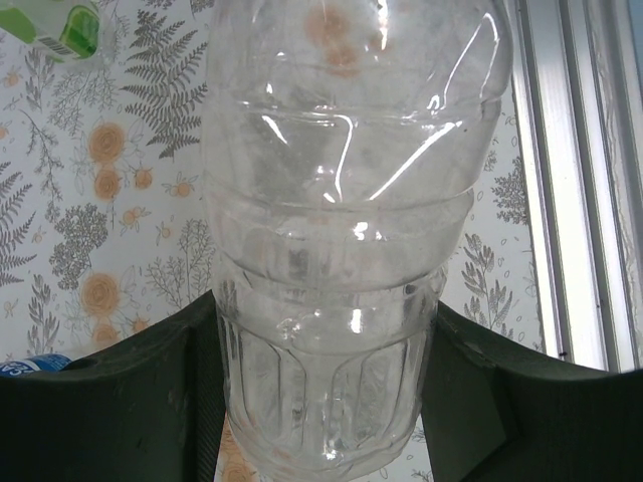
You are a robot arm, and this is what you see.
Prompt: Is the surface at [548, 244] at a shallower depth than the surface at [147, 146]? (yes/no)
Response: Yes.

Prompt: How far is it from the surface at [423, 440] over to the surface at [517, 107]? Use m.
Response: 0.273 m.

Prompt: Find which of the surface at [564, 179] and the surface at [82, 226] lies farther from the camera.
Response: The surface at [82, 226].

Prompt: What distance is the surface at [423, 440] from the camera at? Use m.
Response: 0.303 m.

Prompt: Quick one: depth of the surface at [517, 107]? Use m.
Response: 0.313 m.

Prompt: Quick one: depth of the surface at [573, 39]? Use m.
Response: 0.309 m.

